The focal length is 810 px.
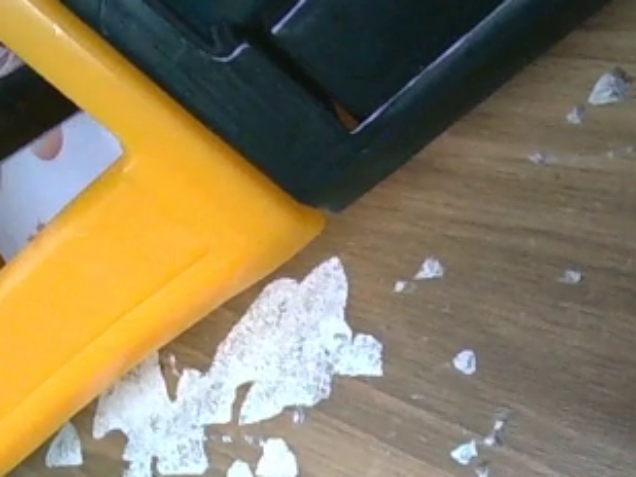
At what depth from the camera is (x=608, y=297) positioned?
122 millimetres

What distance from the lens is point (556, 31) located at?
0.10 m

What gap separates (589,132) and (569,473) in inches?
2.17

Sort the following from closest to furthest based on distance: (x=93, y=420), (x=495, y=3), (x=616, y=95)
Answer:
(x=495, y=3)
(x=616, y=95)
(x=93, y=420)

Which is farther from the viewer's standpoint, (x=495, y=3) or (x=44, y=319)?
(x=44, y=319)

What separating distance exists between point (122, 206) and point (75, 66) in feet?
0.08

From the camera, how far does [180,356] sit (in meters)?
0.19

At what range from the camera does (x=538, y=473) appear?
0.417ft

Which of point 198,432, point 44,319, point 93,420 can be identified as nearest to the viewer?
point 44,319

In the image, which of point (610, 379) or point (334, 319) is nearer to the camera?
point (610, 379)

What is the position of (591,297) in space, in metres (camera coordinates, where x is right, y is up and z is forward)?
(0.043, -0.009, 0.124)

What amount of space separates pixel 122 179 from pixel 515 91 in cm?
6.5

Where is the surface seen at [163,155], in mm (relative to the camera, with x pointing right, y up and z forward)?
(-21, 11, 121)

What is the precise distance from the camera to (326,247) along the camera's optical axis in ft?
0.53

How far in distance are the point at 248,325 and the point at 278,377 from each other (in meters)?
0.01

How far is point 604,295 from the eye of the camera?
0.401ft

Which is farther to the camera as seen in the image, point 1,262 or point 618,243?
point 1,262

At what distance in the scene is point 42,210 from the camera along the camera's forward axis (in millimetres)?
204

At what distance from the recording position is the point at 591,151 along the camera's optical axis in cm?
12.6

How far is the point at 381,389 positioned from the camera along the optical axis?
0.494 ft

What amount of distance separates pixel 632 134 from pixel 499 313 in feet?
0.12

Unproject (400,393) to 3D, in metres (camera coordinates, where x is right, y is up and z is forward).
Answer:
(0.015, -0.029, 0.148)

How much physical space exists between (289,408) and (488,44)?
9.1cm
